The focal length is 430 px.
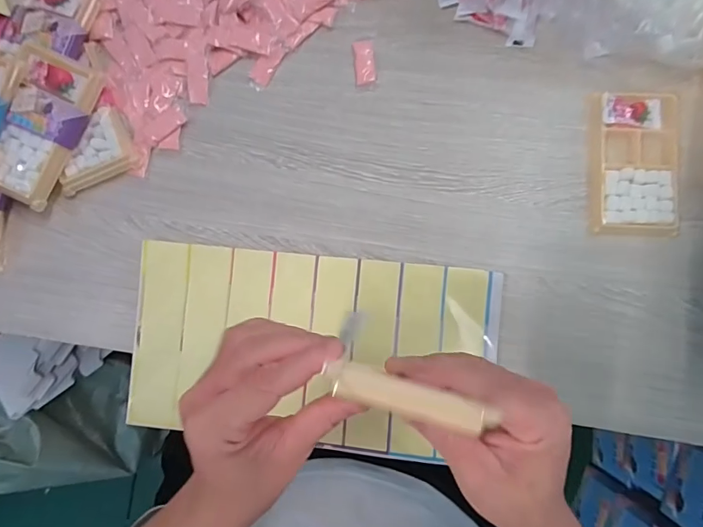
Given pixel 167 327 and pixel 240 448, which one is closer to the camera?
pixel 240 448

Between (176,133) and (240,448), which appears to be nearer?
(240,448)

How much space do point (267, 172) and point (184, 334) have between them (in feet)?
0.57

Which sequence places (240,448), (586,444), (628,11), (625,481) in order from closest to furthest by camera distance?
1. (240,448)
2. (628,11)
3. (625,481)
4. (586,444)

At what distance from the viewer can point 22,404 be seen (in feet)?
2.34

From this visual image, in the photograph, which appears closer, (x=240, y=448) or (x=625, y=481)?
(x=240, y=448)

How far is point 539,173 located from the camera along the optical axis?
41.4 centimetres

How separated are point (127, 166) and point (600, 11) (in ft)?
1.49

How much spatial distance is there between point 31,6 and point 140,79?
128 millimetres

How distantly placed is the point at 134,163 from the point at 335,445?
0.33m

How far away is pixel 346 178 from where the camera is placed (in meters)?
0.41

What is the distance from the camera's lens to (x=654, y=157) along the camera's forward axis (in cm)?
40.5

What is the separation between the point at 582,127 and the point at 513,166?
0.07 metres

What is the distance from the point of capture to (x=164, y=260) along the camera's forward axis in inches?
15.55

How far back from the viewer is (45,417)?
0.91 metres

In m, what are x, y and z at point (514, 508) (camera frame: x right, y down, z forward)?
(0.085, 0.129, 0.226)

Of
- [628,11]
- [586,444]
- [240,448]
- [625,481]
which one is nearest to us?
[240,448]

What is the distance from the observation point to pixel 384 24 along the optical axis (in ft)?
1.40

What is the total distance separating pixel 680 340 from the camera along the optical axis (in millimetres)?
398

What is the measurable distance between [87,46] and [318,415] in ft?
1.42

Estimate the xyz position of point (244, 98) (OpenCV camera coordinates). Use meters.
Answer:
(-0.106, -0.164, 0.422)

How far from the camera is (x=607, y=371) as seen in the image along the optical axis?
15.69 inches

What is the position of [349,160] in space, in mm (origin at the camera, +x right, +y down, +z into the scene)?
(-2, -101, 418)
